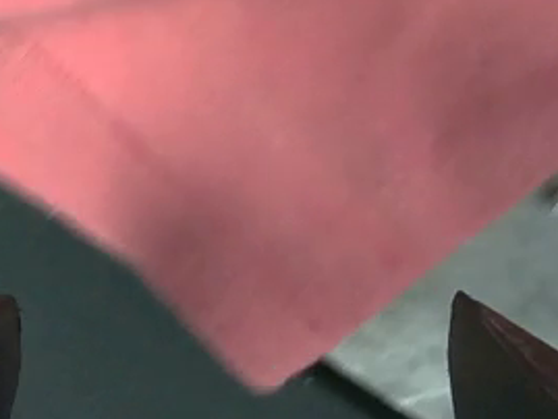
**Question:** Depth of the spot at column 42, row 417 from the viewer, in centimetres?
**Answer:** About 23 centimetres

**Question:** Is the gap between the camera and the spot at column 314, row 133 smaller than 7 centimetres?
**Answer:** No

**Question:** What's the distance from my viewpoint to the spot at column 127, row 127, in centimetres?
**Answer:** About 18 centimetres

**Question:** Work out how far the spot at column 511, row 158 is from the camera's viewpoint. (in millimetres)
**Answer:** About 175 millimetres

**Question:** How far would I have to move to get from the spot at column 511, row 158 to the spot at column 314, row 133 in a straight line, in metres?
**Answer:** About 0.04 metres

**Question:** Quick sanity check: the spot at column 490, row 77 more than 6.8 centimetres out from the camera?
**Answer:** Yes

